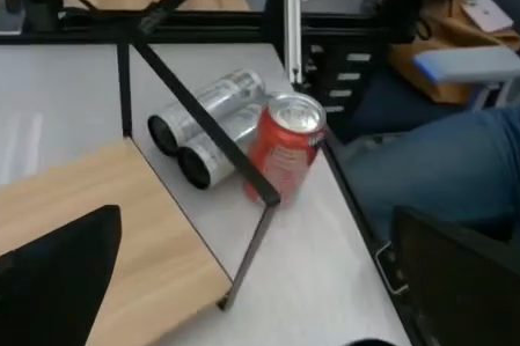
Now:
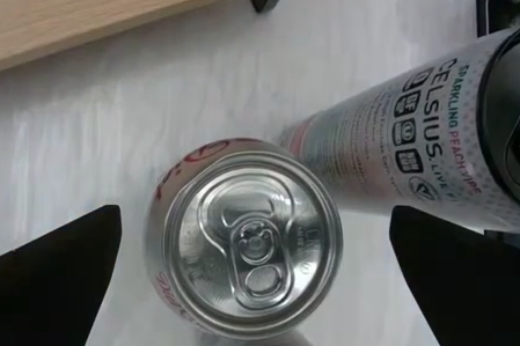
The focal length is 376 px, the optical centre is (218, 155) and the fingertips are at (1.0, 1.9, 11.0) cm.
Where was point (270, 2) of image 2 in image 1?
[229, 302]
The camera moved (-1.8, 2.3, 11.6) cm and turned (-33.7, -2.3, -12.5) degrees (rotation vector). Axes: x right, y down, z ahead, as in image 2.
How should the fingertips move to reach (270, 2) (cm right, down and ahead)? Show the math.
Same point in image 1: (229, 302)
Lens distortion: small
Corrected for the turn = (229, 302) rotated by (33.7, 2.3, 12.5) degrees = (237, 75)
Parallax in y = 75 - 2 = 73 px
Pixels from centre = 75 - 155 = -80 px
Depth = (focal length * move down - pixels from centre * move ahead) / parallax = (376 * 2.3 - (-80) * 11.6) / 73 = (864.8 - (-928)) / 73 = 1792.8 / 73 = 24.6 cm
Right of the camera = (x - centre x) * depth / focal length = (270 - 218) * 24.6 / 376 = 3.4 cm
Down from the camera = (y - centre y) * depth / focal length = (2 - 155) * 24.6 / 376 = -10.0 cm
Offset = (right, down, depth) - fingertips = (3.4, -10.0, 24.6) - (1.0, 1.9, 11.0) = (2.4, -11.9, 13.6) cm
Between the fingers? no
